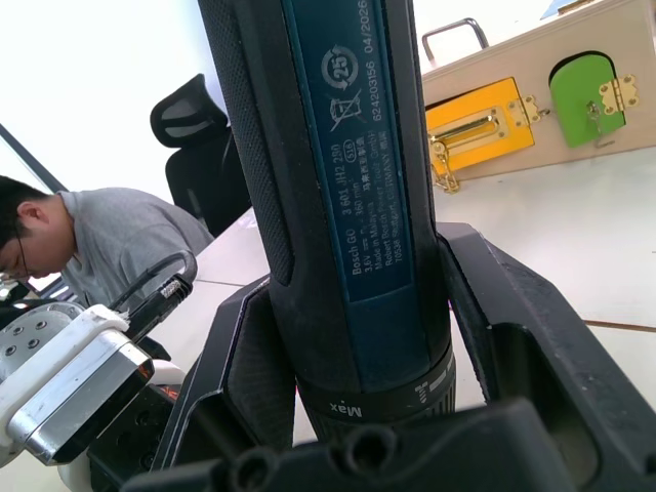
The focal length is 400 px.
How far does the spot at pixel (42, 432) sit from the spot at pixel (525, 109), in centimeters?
Roughly 36.4cm.
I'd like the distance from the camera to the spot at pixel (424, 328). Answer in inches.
Roughly 3.0in.
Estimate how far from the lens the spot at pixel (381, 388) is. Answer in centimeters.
Roughly 7.7cm.
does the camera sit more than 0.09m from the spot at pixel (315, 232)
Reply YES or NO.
NO.
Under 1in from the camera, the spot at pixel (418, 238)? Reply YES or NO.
NO.
